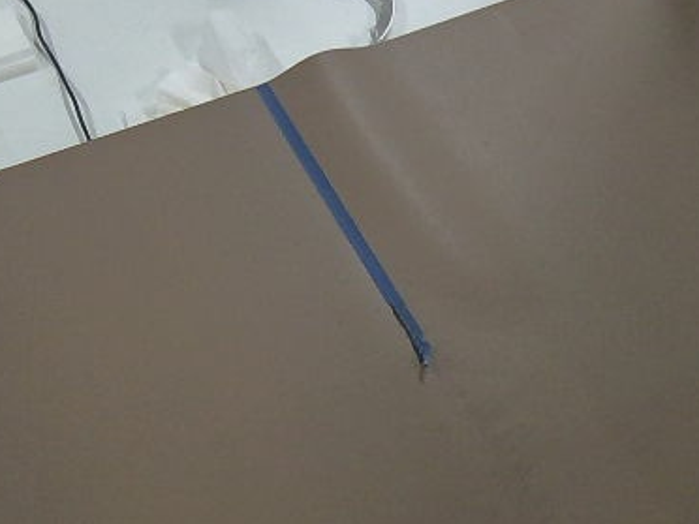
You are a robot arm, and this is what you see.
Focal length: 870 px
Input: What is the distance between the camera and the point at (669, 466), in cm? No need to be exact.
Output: Approximately 50 cm.
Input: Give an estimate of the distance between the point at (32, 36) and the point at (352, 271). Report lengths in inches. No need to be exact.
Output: ~17 in
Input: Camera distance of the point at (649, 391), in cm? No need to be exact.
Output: It's 53 cm away.
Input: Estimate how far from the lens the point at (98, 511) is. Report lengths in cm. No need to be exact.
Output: It's roughly 46 cm from the lens.
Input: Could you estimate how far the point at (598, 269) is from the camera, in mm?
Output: That's 570 mm.
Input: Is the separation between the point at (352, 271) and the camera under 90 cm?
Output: Yes.
